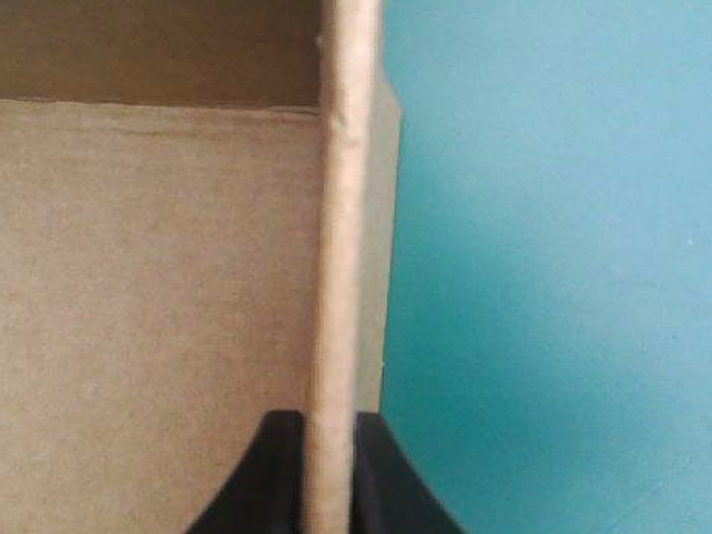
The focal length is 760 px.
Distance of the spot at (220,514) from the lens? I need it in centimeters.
Looks like 8.6cm.

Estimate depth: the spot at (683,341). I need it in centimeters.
It's roughly 16.4cm from the lens.

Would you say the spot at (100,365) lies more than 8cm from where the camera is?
Yes

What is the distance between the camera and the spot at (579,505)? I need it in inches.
The camera is 6.7in from the spot at (579,505).

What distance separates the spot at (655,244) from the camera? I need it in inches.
The camera is 6.4in from the spot at (655,244).

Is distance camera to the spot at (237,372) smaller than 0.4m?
Yes

